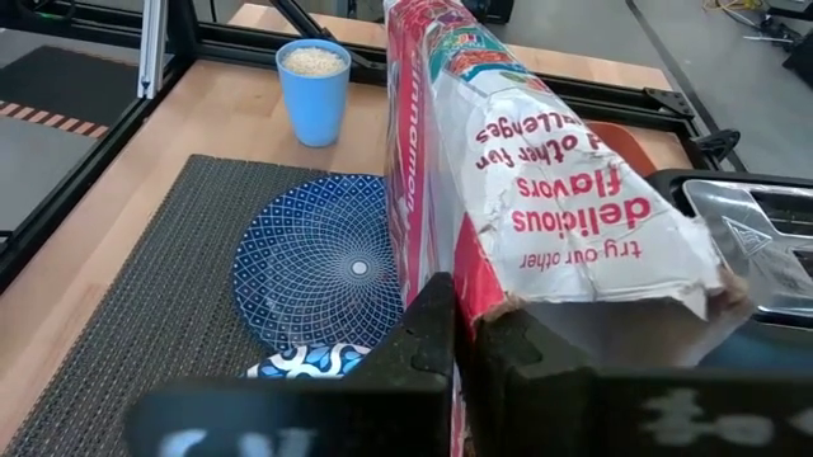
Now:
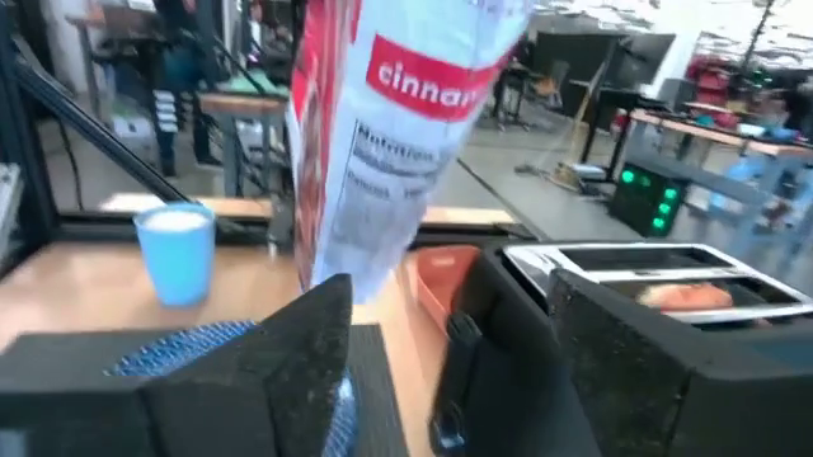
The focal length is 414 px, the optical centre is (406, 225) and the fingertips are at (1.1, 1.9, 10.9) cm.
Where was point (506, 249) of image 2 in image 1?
[687, 182]
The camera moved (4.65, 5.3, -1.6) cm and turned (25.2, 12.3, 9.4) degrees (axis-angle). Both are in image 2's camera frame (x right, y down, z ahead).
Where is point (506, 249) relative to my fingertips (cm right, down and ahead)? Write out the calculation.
In image 1: (687, 182)
Lens distortion: small
Corrected for the turn = (687, 182) rotated by (-25.2, -12.3, -9.4) degrees = (582, 328)
Parallax in y = 328 - 249 = 79 px
Pixels from centre = 328 - 225 = 103 px
Depth = (focal length × move down - pixels from centre × move ahead) / parallax = (414 × 5.3 - 103 × (-1.6)) / 79 = (2194.2 - (-164.8)) / 79 = 2359 / 79 = 29.9 cm
Right of the camera = (x - centre x) × depth / focal length = (506 - 406) × 29.9 / 414 = 7.2 cm
Down from the camera = (y - centre y) × depth / focal length = (249 - 225) × 29.9 / 414 = 1.7 cm
Offset = (right, down, depth) - fingertips = (7.2, 1.7, 29.9) - (1.1, 1.9, 10.9) = (6.1, -0.2, 19.0) cm
Between the fingers? no
